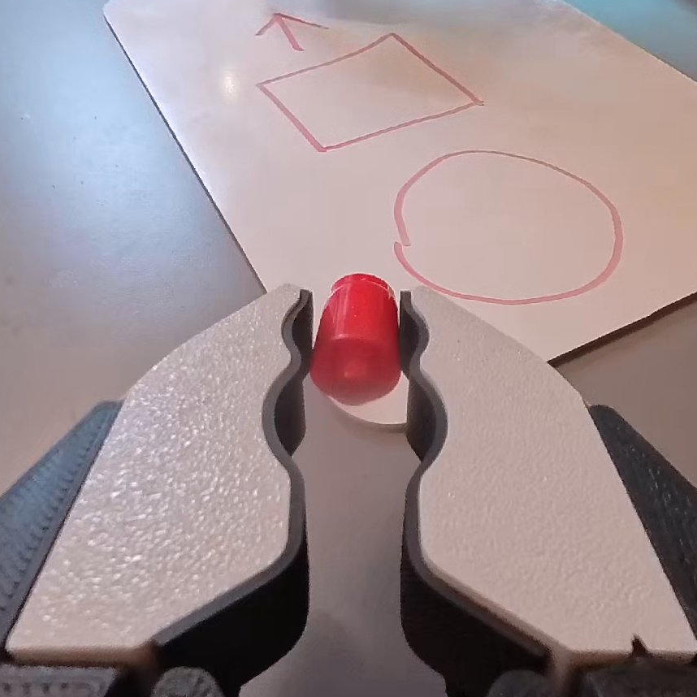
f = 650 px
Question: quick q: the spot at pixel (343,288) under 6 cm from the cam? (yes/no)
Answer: No

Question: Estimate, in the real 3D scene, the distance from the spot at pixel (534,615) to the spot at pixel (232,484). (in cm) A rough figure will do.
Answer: 4

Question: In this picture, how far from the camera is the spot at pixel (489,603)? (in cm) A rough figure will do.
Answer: 7

